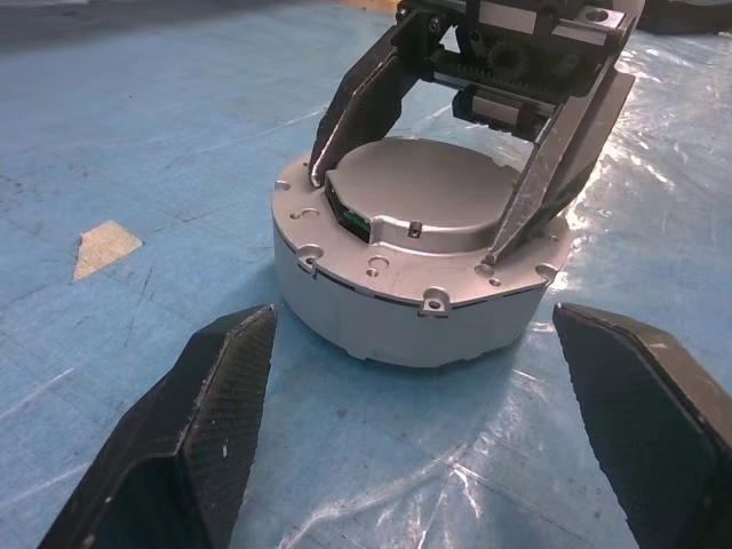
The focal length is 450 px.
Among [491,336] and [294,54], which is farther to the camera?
[294,54]

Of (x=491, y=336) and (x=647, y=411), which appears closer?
(x=647, y=411)

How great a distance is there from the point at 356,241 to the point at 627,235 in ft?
0.52

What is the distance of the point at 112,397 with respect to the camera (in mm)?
126

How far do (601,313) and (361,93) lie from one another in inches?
4.13

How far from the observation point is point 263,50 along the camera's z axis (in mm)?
432

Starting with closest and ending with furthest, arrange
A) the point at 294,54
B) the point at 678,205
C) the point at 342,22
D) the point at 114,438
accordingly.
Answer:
1. the point at 114,438
2. the point at 678,205
3. the point at 294,54
4. the point at 342,22

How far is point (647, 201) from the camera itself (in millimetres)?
249

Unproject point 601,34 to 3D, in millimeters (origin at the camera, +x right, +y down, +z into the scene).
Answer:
(69, -73, 132)

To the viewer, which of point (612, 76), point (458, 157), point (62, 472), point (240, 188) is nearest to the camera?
point (62, 472)

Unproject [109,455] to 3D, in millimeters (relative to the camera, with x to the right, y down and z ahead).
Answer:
(-35, 23, 60)

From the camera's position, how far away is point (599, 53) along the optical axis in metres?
0.14

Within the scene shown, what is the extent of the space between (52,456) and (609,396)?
0.418 ft

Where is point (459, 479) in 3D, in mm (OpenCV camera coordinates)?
(24, 51, 116)

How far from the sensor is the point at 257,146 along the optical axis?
26.0 cm

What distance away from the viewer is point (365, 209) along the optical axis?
0.425ft

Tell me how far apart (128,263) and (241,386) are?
11.5 cm

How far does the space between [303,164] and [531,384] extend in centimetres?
10.7

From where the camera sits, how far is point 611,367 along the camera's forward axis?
79 mm

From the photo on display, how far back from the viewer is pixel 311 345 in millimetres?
145

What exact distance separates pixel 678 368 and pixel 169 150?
254mm

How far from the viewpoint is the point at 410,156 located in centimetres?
15.6
